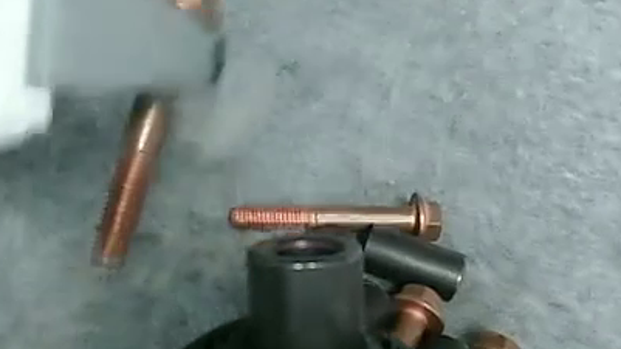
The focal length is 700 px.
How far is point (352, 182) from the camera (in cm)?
26.2
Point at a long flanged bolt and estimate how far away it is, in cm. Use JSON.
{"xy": [420, 216], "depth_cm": 23.9}
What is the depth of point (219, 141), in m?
0.263
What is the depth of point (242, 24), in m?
0.315
